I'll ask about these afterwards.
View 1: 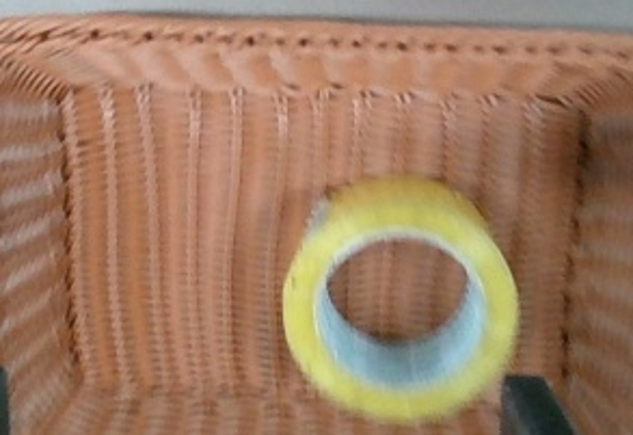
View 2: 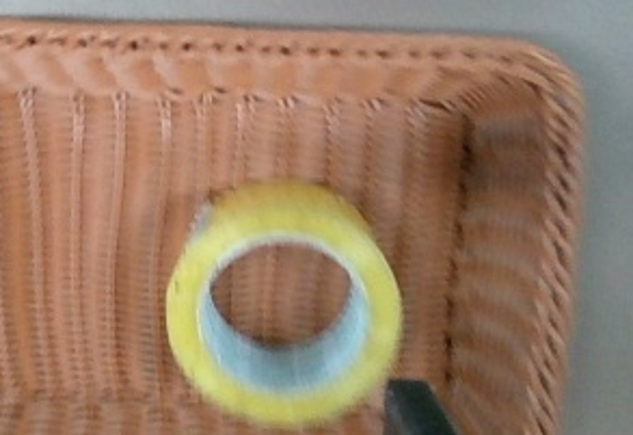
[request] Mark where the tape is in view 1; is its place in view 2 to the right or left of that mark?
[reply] left
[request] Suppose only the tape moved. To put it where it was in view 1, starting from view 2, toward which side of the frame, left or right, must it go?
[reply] right
